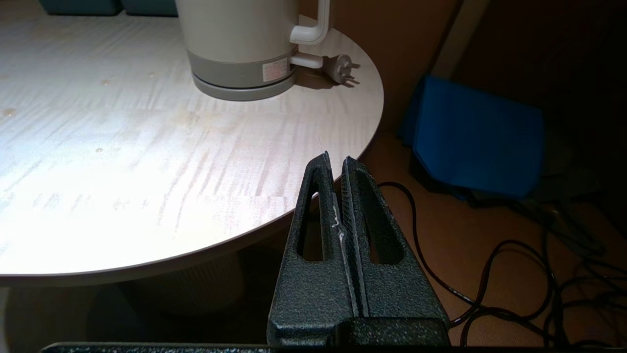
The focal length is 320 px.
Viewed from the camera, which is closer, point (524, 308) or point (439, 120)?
point (524, 308)

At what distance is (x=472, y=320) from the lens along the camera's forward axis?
1.711 feet

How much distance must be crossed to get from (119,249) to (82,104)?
235mm

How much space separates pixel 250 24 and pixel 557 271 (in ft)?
2.174

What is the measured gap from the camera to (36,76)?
0.417m

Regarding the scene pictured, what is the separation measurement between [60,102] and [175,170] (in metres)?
0.208

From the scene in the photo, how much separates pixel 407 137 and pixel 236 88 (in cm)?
52.2

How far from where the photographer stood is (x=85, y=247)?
0.243m

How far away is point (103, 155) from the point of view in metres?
0.313

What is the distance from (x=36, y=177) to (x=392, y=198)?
1.971 ft

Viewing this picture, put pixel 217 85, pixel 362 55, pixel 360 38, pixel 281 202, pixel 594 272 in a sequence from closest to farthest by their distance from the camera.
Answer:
pixel 281 202 < pixel 217 85 < pixel 362 55 < pixel 594 272 < pixel 360 38

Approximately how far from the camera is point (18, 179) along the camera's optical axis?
0.289 meters

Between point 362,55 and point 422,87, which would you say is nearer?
point 362,55

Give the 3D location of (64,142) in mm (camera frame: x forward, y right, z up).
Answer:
(327, -264, 37)

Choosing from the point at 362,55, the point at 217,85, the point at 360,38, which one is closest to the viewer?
the point at 217,85

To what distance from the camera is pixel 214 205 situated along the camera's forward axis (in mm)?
273

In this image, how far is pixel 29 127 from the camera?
342mm

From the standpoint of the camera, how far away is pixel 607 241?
60.6cm

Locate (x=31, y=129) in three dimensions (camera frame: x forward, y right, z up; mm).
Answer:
(341, -313, 53)

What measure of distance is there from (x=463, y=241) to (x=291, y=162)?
1.529ft

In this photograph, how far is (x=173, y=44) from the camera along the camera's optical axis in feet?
1.603

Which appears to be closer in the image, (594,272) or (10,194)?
(10,194)

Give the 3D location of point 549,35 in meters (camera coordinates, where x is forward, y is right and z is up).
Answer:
(0.660, 0.497, 0.301)
